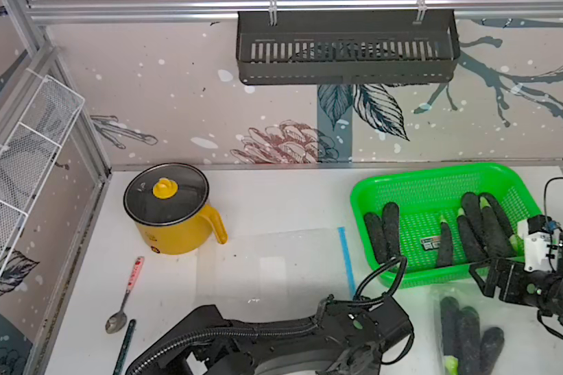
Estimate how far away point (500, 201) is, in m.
1.111
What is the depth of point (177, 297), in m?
1.002
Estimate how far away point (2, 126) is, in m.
0.823
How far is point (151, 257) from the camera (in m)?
1.061
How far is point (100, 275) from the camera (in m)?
1.045
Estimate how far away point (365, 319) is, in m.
0.725
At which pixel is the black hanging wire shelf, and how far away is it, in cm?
(310, 49), 108.3 cm
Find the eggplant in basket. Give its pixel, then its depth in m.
(500, 236), 1.027 m
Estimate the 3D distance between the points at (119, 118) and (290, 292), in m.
0.584
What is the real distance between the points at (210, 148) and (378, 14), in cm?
53.5
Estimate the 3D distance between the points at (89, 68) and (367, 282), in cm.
75.1
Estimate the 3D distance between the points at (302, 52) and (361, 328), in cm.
64.9
